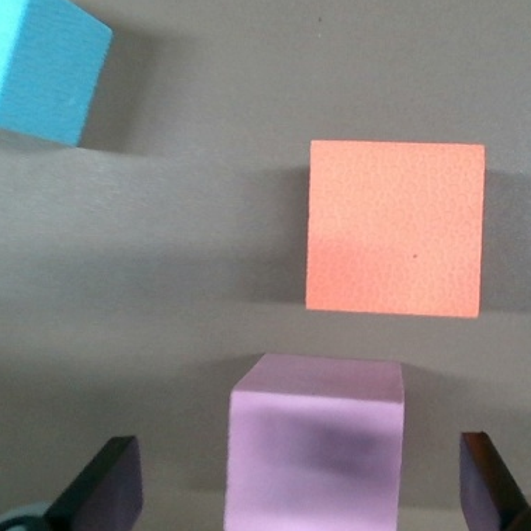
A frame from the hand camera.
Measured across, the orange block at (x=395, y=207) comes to 0.057 m.
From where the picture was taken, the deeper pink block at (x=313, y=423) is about 0.185 m away.
